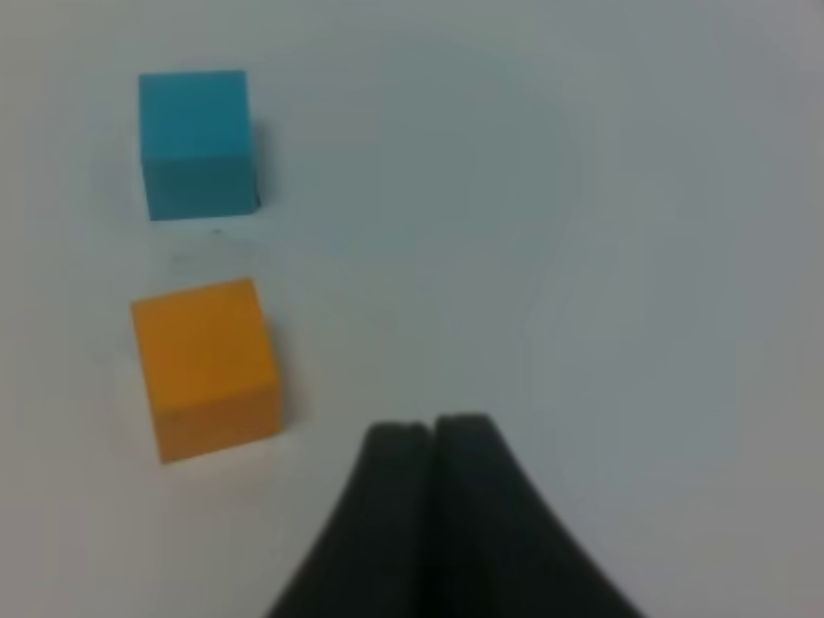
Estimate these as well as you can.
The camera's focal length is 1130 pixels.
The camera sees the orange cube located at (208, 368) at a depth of 35 centimeters.
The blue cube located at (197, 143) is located 30 centimeters from the end effector's fingertips.
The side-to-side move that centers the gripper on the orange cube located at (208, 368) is 5 centimeters to the left.
